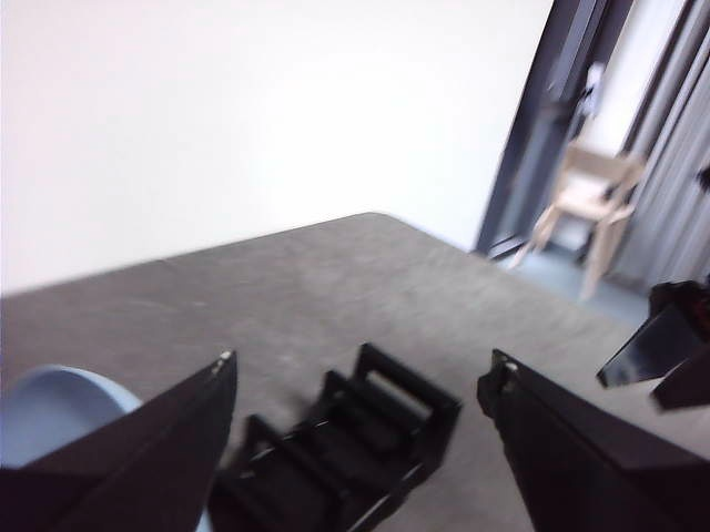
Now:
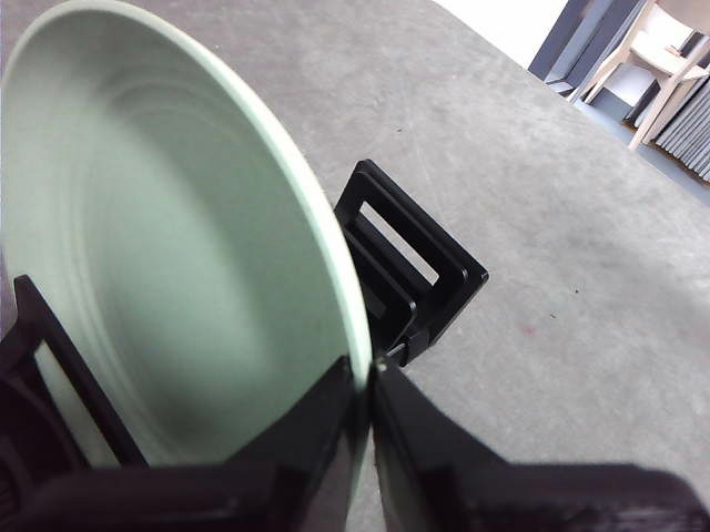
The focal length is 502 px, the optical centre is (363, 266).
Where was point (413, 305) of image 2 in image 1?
[416, 435]
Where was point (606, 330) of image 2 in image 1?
hidden
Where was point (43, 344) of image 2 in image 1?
hidden
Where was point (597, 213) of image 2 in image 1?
[545, 349]
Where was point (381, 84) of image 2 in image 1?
[362, 284]
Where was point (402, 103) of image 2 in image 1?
[380, 295]
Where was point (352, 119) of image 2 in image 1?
[346, 313]
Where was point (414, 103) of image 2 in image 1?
[389, 293]
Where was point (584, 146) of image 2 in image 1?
[524, 300]
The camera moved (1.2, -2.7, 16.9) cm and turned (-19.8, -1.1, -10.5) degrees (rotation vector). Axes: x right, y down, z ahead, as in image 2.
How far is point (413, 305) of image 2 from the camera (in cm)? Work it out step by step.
In image 1: (416, 435)
Lens distortion: small
Without the rotation = (416, 435) rotated by (19.8, 1.1, 10.5) degrees = (408, 264)
Parallax in y = 264 − 305 = -41 px
Pixels from centre = 264 − 266 = -2 px
Depth = (focal length × move down − pixels from centre × move ahead) / parallax = (502 × (-2.7) − (-2) × 16.9) / (-41) = (-1355.4 − (-33.8)) / (-41) = -1321.6 / (-41) = 32.2 cm
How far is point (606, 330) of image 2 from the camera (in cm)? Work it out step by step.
In image 1: hidden, so can't triangulate
Depth ≈ 45.0 cm
